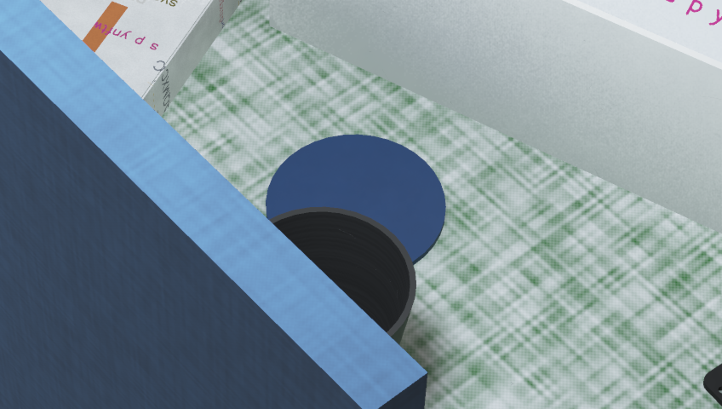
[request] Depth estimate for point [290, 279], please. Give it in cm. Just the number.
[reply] 56.7
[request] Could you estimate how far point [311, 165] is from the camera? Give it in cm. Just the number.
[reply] 117.1
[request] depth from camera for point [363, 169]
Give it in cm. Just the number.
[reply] 117.0
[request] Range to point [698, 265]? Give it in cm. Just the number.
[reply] 114.2
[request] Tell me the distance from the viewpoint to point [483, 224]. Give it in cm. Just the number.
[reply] 115.5
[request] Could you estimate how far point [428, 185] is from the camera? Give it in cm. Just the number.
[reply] 116.5
